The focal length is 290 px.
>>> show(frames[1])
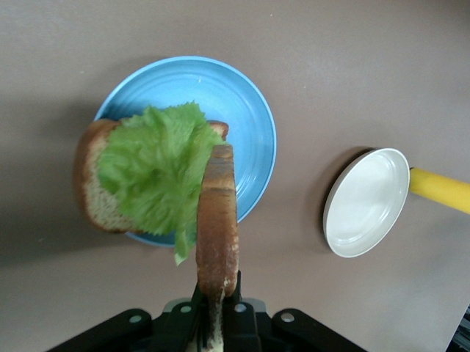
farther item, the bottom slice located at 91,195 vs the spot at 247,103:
spot at 247,103
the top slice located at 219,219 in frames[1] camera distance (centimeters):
11.7
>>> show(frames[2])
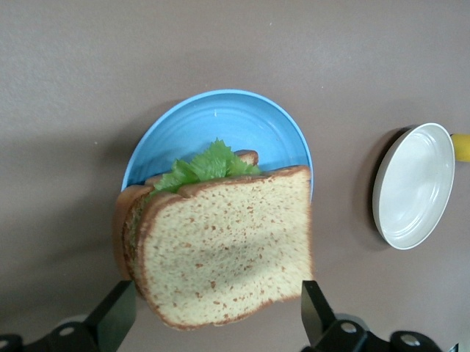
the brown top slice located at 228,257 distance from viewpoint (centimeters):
21.0
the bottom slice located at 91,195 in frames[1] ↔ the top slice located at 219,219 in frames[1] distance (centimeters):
16.2
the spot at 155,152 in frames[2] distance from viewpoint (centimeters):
23.5
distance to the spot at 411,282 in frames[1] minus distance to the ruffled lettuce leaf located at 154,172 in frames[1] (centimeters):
49.0
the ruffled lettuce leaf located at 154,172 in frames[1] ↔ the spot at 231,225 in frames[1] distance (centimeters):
15.3
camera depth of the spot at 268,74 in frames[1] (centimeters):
32.8
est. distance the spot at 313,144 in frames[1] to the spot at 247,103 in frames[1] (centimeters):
13.1
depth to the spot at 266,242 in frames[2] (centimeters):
22.5
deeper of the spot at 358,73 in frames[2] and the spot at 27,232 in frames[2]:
spot at 358,73 in frames[2]
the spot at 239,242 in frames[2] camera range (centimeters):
21.3
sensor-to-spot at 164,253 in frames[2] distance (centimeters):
18.6
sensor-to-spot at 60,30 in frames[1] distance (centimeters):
22.4
